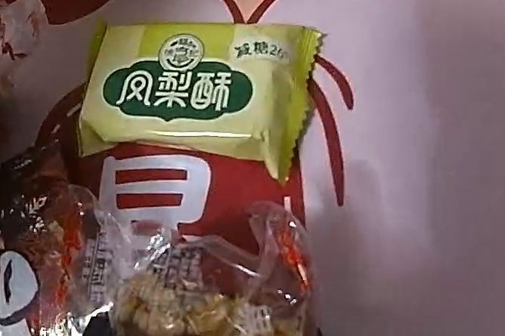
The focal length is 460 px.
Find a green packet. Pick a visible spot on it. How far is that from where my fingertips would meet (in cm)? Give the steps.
Where the fingertips would meet: at (204, 334), depth ~ 12.9 cm
Green packet: at (227, 90), depth ~ 12.6 cm
Ahead = object depth - fingertip depth = 12.6 - 12.9 = -0.3 cm
Right of the fingertips ~ 0.6 cm
Down from the fingertips ~ -6.9 cm
Straight-line distance = sqrt(ahead**2 + right**2 + down**2) = sqrt((-0.3)**2 + 0.6**2 + (-6.9)**2) = 6.9 cm
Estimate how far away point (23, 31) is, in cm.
17.3
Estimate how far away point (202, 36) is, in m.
0.132
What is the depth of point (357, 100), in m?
0.134
